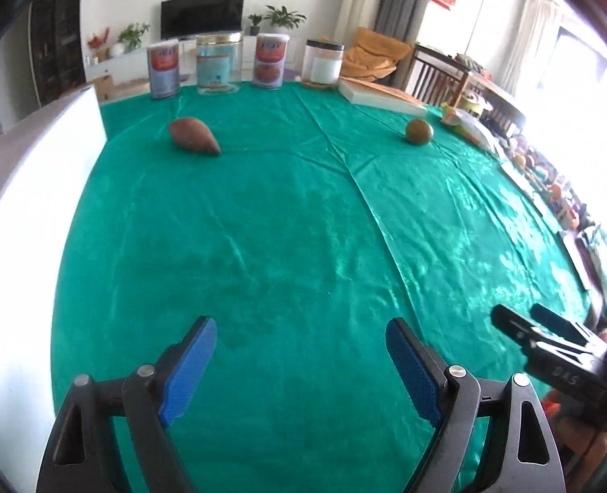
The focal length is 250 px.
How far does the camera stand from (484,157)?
0.452 meters

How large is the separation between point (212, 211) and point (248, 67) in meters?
0.375

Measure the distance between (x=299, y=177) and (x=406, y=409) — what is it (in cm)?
24.0

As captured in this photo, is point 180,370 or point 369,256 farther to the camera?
point 369,256

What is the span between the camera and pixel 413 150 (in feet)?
1.188

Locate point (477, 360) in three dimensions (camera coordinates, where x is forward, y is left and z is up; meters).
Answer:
(0.163, -0.156, -0.100)

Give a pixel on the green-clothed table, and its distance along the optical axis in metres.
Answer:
(303, 236), 0.213 metres

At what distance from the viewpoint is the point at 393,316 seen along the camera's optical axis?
180 mm

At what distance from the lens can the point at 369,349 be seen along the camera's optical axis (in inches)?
6.36

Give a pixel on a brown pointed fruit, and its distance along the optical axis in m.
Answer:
[194,135], 0.248 m

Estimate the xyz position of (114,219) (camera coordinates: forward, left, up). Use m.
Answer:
(0.190, 0.185, 0.028)

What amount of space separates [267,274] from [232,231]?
0.165 feet

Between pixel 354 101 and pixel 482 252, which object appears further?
pixel 354 101

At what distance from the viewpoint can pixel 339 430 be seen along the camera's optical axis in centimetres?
12.5

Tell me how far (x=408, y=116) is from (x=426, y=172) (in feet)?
0.821

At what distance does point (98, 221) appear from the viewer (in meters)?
0.185

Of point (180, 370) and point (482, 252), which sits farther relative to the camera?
point (482, 252)

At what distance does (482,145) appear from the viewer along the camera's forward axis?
46.6 centimetres

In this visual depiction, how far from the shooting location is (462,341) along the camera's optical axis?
0.173 m
